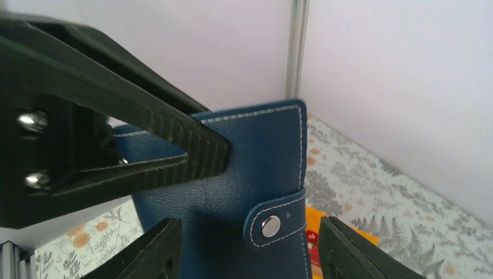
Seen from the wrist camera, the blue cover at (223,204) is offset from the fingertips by 0.012 meters to the left.
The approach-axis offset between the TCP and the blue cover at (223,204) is 0.012 meters.
